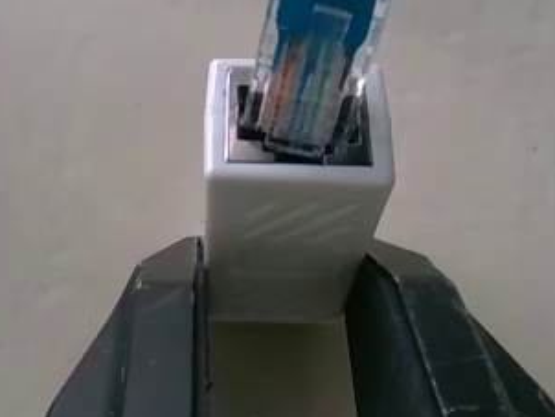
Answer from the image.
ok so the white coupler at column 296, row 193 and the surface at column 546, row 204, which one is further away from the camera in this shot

surface at column 546, row 204

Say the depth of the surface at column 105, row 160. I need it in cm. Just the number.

11.3

